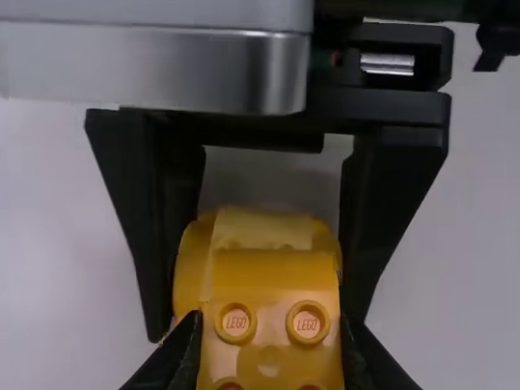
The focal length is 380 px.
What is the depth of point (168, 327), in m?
0.133
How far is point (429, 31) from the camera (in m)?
0.098
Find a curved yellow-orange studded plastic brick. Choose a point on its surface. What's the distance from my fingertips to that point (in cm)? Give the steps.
Where the fingertips would meet: at (265, 333), depth ≈ 9.5 cm
Curved yellow-orange studded plastic brick: at (259, 270), depth ≈ 9.5 cm
Ahead = object depth - fingertip depth = 9.5 - 9.5 = 0.0 cm
Right of the fingertips ≈ -0.2 cm
Down from the fingertips ≈ -1.6 cm
Distance = √(ahead² + right² + down²) = √(0.0² + (-0.2)² + (-1.6)²) = 1.6 cm
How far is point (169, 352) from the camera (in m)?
0.070
